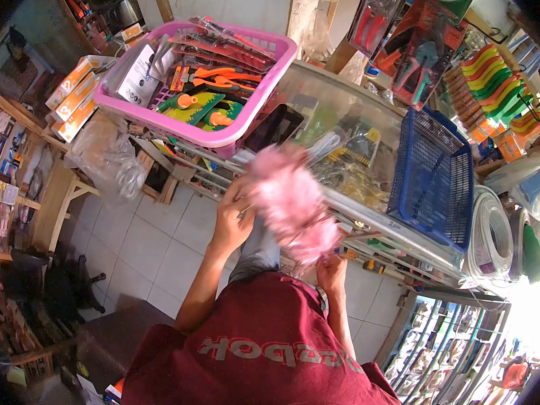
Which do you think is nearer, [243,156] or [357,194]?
[243,156]

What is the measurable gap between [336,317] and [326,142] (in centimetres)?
38.6

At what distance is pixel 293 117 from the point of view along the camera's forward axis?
0.566 metres

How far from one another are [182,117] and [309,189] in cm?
27.8

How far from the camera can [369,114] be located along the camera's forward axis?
0.768m

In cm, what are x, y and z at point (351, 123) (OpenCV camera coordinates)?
(27.4, -26.3, 62.0)

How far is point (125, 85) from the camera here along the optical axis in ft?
1.055

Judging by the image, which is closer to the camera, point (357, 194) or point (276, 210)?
point (276, 210)

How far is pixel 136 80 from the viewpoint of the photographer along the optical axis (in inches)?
13.62

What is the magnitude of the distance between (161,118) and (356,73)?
2.242 ft

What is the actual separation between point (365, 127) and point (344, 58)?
0.243 m

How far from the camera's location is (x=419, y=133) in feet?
1.456

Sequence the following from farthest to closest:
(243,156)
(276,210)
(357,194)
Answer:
(357,194)
(243,156)
(276,210)

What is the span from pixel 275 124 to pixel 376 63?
33.8 centimetres

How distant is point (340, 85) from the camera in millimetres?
504

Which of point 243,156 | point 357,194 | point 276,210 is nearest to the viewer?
point 276,210

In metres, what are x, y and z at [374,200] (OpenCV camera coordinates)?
(0.322, -0.005, 0.580)

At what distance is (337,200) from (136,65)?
0.551 m

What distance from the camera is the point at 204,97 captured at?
0.373 m

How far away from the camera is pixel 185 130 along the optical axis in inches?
11.38

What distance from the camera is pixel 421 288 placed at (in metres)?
1.093

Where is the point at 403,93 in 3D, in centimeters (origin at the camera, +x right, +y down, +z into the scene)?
(32.1, -26.2, 36.7)
